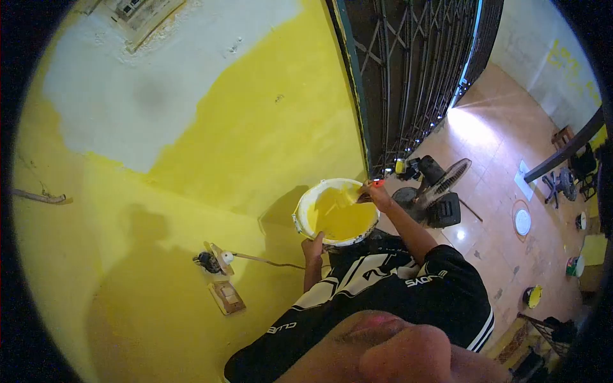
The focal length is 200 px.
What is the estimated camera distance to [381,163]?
148.5cm

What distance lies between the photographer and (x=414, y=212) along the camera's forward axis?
160.5cm

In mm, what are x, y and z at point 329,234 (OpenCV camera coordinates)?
(66, 198, 828)

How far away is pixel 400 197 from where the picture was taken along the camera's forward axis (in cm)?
167.1

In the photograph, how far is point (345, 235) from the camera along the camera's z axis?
32.75 inches

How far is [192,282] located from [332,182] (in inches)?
23.55

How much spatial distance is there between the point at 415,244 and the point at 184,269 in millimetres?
557

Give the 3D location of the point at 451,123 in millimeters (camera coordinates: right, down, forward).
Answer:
(1631, -770, 1802)

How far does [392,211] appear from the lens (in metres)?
0.554

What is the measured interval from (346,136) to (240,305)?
2.501 feet

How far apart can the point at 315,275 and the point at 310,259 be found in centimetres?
5.3

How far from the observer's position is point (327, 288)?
357 millimetres

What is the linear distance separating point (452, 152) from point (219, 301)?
7.425 ft

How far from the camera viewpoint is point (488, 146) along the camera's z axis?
1.551 metres

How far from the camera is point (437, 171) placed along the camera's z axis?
841 millimetres

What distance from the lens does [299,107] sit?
21.45 inches

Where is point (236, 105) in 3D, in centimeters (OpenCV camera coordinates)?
(-18.7, -19.9, 41.8)
